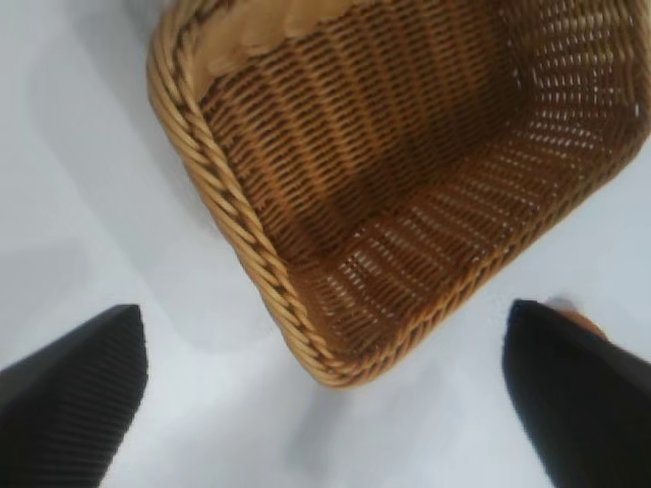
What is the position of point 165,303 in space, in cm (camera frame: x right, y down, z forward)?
(-9.3, 4.1, 29.5)

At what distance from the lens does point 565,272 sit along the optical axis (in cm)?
47.3

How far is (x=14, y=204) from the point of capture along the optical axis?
248 millimetres

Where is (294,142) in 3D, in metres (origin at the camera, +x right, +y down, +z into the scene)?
(-0.021, -0.049, 0.293)

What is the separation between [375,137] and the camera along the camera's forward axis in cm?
32.0

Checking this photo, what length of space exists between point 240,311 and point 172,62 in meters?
0.174

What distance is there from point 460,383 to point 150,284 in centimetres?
27.2

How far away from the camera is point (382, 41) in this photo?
0.306 metres

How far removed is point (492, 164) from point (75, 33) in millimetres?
255

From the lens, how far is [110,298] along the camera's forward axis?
28.0 cm

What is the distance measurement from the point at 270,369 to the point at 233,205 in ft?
0.554

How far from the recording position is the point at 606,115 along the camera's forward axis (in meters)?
0.334

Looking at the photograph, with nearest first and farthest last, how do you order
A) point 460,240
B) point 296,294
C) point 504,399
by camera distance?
point 296,294, point 460,240, point 504,399

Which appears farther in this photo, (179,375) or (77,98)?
(179,375)

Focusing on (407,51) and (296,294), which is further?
(407,51)

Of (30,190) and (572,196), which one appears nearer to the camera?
(30,190)

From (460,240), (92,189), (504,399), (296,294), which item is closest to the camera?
(296,294)

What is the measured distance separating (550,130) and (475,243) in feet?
0.375

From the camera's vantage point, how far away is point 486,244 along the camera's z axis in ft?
0.966

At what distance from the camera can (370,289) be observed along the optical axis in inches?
11.74

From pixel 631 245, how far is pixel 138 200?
1.507 ft

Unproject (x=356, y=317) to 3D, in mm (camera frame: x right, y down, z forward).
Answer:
(13, 47, 282)

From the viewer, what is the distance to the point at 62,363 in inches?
3.53
